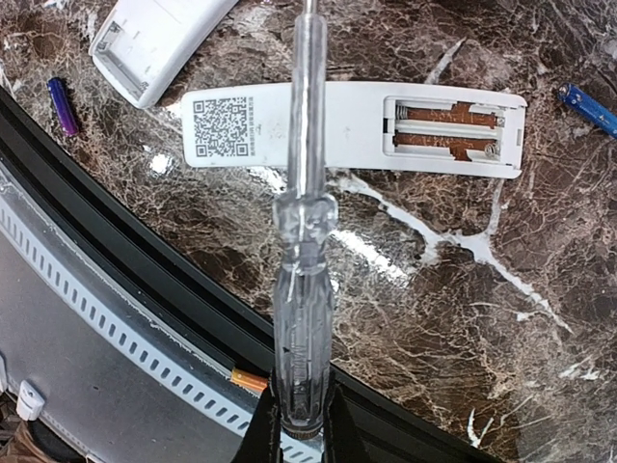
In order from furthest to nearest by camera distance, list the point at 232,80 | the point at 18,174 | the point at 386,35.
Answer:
the point at 18,174 → the point at 232,80 → the point at 386,35

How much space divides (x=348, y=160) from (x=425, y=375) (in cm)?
14.5

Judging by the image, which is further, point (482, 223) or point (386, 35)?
point (482, 223)

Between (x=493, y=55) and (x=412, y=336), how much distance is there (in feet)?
0.503

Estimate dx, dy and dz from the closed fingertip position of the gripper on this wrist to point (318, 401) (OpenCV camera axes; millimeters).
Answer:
(4, -9, -18)

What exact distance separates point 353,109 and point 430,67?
4.5 centimetres

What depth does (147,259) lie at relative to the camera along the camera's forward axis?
19.5 cm

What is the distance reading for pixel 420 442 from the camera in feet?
0.692

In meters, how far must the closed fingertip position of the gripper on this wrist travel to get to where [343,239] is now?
0.088

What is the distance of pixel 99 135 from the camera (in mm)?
170

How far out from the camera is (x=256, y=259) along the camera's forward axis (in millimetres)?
178

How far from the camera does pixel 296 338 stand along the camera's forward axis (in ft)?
0.227

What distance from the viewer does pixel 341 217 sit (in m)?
0.160

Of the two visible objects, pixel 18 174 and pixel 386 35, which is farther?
pixel 18 174

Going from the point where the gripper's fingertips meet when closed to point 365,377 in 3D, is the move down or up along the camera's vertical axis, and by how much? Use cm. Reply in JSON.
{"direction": "down", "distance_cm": 4.1}

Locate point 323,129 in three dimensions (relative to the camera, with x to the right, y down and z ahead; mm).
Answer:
(5, -19, 60)

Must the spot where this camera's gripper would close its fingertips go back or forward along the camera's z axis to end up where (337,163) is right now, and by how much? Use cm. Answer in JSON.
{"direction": "forward", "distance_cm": 3.6}

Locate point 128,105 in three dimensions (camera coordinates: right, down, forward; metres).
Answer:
(-0.096, -0.071, 0.160)

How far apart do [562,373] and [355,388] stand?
15.2cm

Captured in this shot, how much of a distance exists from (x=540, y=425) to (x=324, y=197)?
281 mm

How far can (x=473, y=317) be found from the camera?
16.5cm

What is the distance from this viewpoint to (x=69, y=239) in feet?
0.669

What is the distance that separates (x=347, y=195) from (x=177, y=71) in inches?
4.07

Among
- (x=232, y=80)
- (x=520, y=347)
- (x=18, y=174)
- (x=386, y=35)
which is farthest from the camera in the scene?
(x=18, y=174)

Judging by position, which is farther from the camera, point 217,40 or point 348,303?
point 348,303

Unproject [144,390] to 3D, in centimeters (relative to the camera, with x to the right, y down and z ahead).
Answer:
(-13.8, 14.0, 24.9)

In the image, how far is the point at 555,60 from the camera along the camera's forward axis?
0.108 meters
